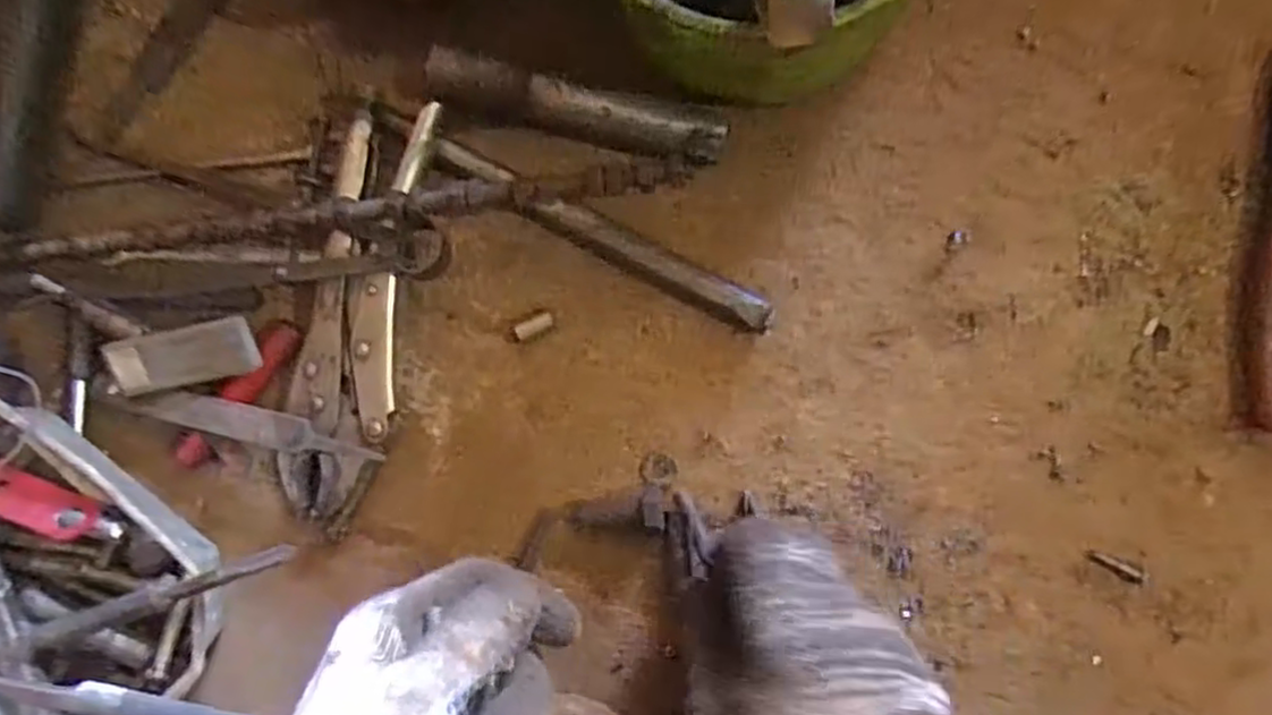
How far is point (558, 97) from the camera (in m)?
0.37
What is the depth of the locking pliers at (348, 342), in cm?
39.7
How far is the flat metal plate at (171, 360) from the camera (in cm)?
39.5
